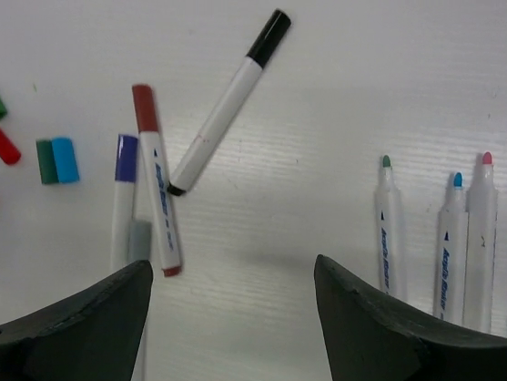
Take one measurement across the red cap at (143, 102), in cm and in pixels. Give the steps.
Real span ~ 2.9 cm
Edges: (141, 84), (148, 131)
Span in the image = sqrt((148 - 141)**2 + (131 - 84)**2) = 48 px
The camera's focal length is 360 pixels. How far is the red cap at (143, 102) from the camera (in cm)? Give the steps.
Distance = focal length * real span / span in the image = 360 * 2.9 / 48 = 21.8 cm
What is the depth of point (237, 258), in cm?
22.3
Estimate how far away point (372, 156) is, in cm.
19.9
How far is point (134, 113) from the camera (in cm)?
23.1
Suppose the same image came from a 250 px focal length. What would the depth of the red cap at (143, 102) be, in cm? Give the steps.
Distance = focal length * real span / span in the image = 250 * 2.9 / 48 = 15.1 cm
